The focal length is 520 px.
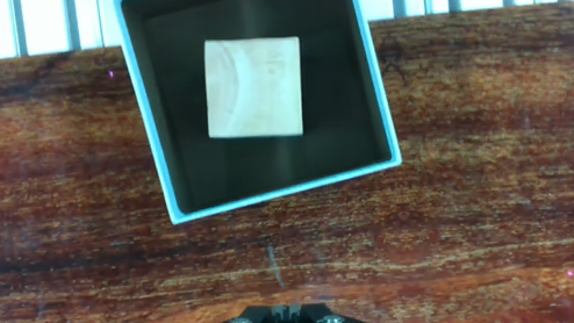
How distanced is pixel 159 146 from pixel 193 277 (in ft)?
0.383

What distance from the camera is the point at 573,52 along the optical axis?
38.9cm

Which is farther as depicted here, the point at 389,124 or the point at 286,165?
the point at 286,165

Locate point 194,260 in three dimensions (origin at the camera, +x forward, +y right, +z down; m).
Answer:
(0.397, -0.070, 0.075)

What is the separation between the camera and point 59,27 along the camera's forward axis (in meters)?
0.395

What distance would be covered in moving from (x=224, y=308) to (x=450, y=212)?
0.185m

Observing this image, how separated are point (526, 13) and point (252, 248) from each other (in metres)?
0.267

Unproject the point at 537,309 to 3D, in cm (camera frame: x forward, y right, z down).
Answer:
(39.3, 18.9, 11.2)

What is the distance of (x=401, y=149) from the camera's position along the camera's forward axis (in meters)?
0.393

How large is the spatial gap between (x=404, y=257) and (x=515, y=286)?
86 mm

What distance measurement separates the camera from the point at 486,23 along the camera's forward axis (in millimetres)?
389

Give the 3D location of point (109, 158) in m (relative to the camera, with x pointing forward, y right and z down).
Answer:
(0.395, -0.133, -0.002)

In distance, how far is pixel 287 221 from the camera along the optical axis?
15.55 inches

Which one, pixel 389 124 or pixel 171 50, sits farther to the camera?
pixel 171 50

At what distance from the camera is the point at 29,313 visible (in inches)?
15.72

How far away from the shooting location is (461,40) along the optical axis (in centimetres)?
39.0

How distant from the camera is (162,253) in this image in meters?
0.397

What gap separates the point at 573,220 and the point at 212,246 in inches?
10.70

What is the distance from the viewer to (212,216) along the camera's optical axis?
1.299ft

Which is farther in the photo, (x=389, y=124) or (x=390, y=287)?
(x=390, y=287)

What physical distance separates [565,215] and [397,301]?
5.52 inches
